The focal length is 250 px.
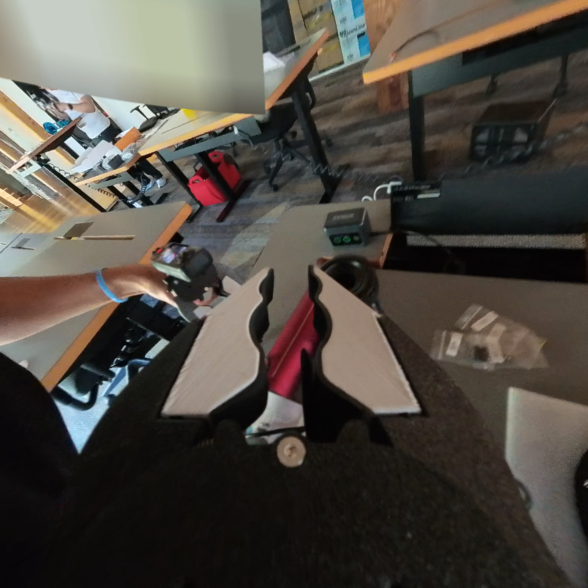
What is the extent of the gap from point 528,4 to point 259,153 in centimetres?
248.4

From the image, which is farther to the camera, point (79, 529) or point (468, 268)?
point (468, 268)

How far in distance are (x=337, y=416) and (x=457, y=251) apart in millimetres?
414

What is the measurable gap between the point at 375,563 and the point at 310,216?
58.7cm

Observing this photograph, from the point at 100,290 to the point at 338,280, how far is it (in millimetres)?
375

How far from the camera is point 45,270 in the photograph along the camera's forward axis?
3.470 ft

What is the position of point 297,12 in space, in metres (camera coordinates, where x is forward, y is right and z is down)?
(2.948, 0.038, -3.365)

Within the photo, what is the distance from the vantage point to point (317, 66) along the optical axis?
10.864 ft

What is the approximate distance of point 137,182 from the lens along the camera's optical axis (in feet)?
11.60

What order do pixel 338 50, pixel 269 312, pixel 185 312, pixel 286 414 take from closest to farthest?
1. pixel 286 414
2. pixel 185 312
3. pixel 269 312
4. pixel 338 50

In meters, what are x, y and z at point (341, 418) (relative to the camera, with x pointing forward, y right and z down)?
(0.070, 0.014, 0.035)

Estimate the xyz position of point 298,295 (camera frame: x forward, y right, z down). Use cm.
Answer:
(46.2, 0.8, 0.3)

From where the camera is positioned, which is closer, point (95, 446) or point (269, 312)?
point (95, 446)

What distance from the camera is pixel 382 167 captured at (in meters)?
1.72

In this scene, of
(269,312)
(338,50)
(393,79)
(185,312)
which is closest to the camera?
(185,312)

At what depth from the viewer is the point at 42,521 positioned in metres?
0.24

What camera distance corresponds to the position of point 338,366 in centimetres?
7.5

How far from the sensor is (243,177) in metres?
2.60

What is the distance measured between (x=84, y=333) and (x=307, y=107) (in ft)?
4.95

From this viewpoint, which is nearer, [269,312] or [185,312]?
[185,312]

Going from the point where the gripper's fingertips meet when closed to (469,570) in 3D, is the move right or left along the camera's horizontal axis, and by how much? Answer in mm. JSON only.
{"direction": "right", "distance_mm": 28}

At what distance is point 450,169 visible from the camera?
1447 millimetres

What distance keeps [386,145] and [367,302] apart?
2079mm

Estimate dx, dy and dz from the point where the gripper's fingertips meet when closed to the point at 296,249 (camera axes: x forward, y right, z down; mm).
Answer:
(382, 7, -81)

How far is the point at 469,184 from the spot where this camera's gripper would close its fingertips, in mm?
372

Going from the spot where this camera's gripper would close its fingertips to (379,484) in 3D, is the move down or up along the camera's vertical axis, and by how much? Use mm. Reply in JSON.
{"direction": "down", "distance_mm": 51}

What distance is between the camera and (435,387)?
69 mm
